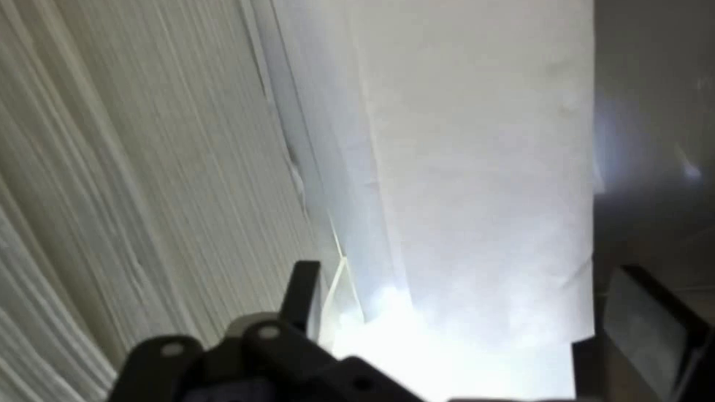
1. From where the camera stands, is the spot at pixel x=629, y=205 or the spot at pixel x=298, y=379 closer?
spot at pixel x=298, y=379
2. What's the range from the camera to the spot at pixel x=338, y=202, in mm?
258
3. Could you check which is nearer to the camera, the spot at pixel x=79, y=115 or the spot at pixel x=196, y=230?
spot at pixel x=79, y=115
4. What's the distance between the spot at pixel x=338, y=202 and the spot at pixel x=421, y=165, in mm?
46
